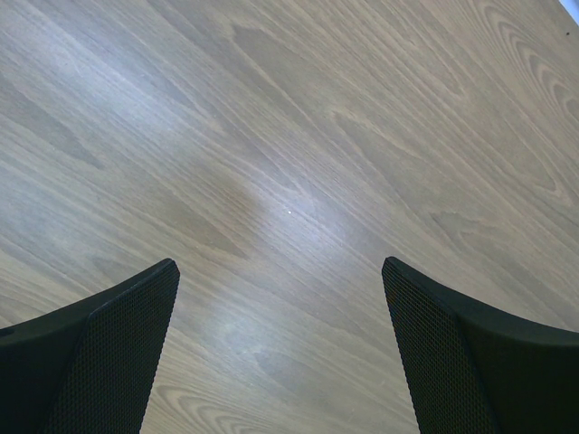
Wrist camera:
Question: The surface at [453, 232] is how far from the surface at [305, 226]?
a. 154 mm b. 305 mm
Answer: a

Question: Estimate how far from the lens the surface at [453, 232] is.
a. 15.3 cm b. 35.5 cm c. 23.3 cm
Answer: b

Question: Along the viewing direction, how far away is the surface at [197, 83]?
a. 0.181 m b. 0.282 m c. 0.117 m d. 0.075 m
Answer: b

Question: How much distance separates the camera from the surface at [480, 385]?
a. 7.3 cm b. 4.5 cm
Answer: a

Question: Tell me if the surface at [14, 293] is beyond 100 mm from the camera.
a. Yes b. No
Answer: a

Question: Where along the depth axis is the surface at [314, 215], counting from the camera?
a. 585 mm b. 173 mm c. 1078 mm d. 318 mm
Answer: d

